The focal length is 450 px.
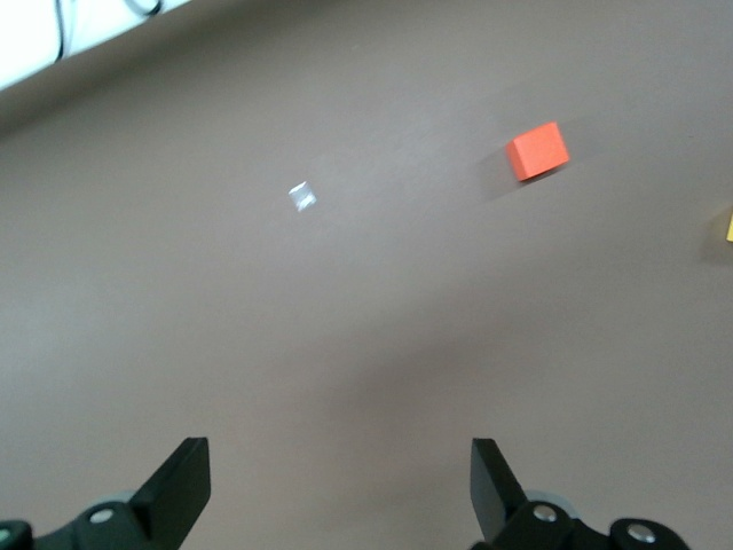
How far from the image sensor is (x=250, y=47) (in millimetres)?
562

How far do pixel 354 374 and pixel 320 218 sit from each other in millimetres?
214

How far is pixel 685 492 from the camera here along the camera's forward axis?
1.948ft

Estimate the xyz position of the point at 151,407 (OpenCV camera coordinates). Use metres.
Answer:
(-0.312, 0.182, 0.629)

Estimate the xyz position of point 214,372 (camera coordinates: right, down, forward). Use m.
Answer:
(-0.217, 0.129, 0.617)

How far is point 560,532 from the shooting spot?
0.097 m

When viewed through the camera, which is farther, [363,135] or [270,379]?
[270,379]

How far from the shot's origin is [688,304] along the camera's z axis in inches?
22.26

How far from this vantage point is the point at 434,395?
0.601 meters

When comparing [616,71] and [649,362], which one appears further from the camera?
[649,362]

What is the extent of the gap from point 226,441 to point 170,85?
49.0 centimetres

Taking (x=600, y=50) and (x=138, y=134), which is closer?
(x=600, y=50)

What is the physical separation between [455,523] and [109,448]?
0.509 m

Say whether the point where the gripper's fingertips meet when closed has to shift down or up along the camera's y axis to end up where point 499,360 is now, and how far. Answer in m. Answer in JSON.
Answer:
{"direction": "down", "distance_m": 0.044}

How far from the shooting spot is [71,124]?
588 mm

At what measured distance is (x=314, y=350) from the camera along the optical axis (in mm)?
604

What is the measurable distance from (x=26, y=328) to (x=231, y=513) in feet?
1.300

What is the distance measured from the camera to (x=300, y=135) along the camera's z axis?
1.876 ft

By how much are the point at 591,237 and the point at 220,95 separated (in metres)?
0.511

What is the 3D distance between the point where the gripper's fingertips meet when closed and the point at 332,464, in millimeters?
500

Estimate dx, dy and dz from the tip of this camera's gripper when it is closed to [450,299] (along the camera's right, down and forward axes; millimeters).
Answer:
(116, -37, 420)

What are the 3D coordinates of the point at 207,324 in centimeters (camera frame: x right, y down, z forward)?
(-22.3, 6.2, 61.0)

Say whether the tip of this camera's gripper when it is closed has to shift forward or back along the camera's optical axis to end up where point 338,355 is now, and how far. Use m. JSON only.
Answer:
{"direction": "forward", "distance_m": 0.439}

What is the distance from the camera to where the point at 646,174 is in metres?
0.550

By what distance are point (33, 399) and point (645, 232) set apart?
2.867 ft
